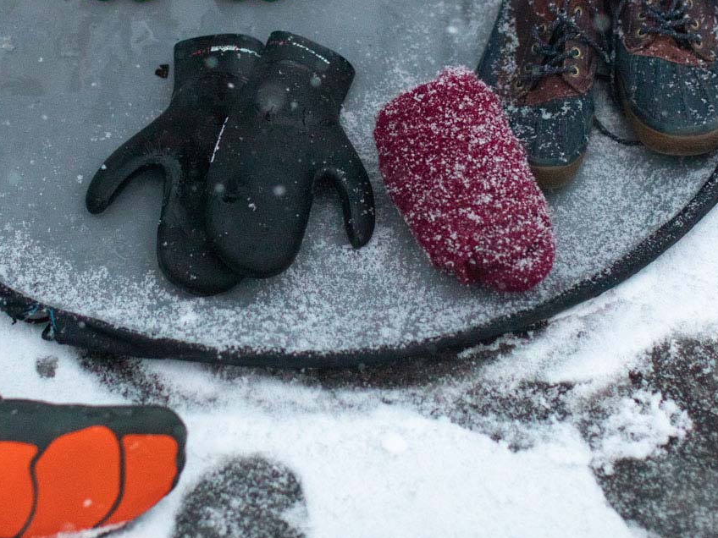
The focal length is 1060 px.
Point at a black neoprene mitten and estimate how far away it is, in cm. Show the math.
Pixel: (186, 156)
Edges: (165, 275), (207, 38)
Span in pixels = √((207 - 165)² + (275 - 38)²) = 241 px
True span ≈ 19.2 cm
Distance from the camera = focal length × true span / span in pixels = 1060 × 19.2 / 241 = 84.4 cm
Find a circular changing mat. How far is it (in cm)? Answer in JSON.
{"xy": [84, 71], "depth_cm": 92.6}
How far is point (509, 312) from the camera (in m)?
0.798
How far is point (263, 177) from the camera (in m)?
0.801
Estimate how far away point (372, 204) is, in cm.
83.2
